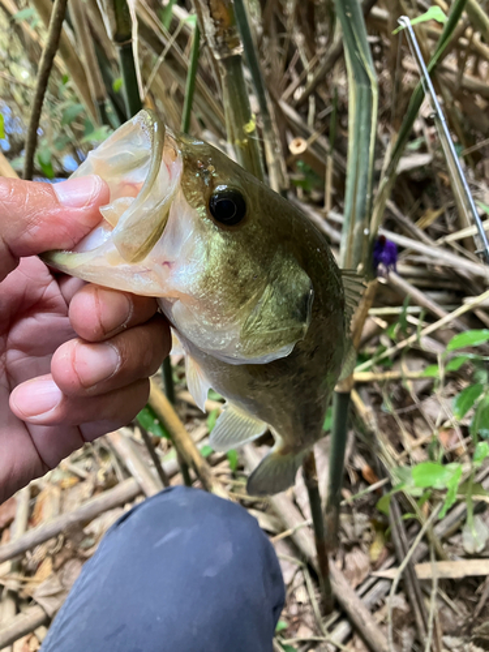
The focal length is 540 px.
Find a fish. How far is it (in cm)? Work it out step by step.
Position in the image: (224, 284)
Endpoints: (120, 128), (321, 436)
Size in the image = sqrt((321 - 120)^2 + (436 - 128)^2) = 368 px
Actual size ≈ 17.0 cm
Distance from the camera = focal length * actual size / size in the image = 540 * 17.0 / 368 = 24.9 cm
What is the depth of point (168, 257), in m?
0.228
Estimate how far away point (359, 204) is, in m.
0.355
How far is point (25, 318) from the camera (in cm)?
30.8
